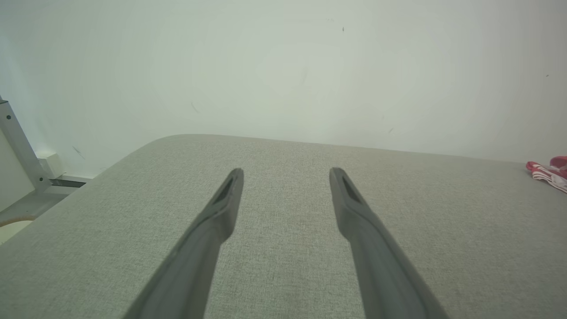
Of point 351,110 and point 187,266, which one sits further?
point 351,110

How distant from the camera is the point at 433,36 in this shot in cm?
51.4

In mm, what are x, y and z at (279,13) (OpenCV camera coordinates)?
(-10, -387, 521)

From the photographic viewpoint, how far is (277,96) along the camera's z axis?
613 mm

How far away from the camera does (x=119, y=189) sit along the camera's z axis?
12.07 inches

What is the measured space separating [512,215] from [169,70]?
80.3 centimetres

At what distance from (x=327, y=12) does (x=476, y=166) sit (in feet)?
1.608

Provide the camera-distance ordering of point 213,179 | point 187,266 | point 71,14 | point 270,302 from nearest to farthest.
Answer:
point 187,266 → point 270,302 → point 213,179 → point 71,14

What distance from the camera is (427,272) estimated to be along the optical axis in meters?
0.211

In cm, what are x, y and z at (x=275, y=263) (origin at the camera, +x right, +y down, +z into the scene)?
(-0.8, 9.6, 21.4)

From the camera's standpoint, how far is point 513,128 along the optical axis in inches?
23.45

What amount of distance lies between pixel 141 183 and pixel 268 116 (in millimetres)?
407

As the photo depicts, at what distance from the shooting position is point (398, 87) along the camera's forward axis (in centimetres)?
57.7

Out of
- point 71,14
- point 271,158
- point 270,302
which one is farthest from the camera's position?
point 71,14

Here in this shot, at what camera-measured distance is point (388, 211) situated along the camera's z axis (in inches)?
11.04

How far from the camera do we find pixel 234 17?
0.530 metres

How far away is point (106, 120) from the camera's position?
0.682 metres

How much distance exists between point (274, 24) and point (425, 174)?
0.494 metres

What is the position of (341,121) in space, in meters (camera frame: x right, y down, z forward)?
(0.172, -0.141, 0.632)

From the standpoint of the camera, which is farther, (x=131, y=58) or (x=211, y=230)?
(x=131, y=58)

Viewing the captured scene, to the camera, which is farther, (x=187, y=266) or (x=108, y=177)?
(x=108, y=177)

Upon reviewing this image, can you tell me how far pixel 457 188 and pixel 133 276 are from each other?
45.9cm

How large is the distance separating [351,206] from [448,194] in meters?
0.334
